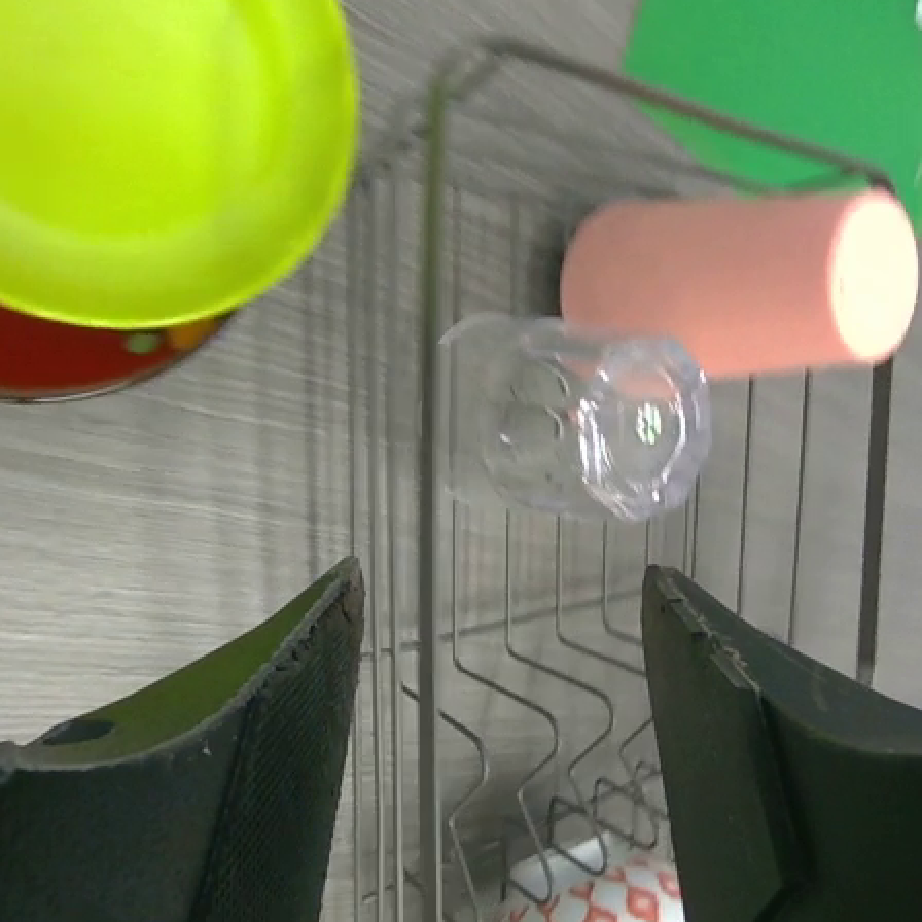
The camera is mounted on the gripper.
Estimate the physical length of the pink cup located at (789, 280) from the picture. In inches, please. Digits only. 5.7
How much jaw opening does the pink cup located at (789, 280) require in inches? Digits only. 2.7
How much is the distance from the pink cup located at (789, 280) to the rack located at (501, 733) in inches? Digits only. 9.9
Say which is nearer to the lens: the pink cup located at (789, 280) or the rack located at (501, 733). pink cup
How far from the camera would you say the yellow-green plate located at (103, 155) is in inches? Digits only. 9.1
